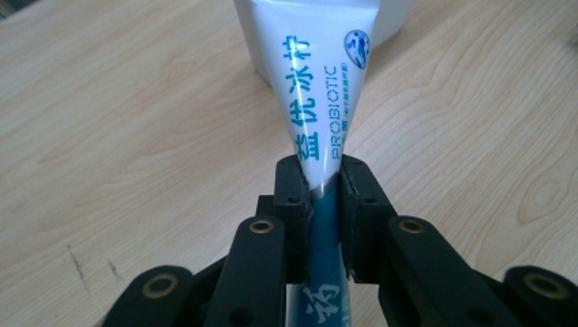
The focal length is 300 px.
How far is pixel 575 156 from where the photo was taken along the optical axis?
22.3 cm

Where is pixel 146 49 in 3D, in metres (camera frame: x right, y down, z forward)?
(-0.136, -0.109, 0.282)

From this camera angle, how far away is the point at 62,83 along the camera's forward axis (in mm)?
272

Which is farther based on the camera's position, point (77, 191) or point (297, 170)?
point (77, 191)

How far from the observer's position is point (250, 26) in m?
0.210

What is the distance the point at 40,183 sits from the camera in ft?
0.777

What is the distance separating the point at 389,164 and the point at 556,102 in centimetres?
15.1

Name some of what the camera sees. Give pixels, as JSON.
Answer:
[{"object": "tube", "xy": [311, 87]}]

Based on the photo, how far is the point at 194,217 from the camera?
0.722 ft

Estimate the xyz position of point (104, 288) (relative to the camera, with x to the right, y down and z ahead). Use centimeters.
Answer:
(-12.9, 8.8, 20.5)

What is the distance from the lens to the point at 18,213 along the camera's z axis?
0.228 meters

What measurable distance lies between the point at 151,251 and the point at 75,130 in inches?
5.21

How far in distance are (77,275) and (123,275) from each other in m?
0.034

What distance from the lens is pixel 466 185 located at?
218 millimetres

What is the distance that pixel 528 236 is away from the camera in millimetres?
203

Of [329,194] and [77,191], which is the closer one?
[329,194]

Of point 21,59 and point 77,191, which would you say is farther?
point 21,59

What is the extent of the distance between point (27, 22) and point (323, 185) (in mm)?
381
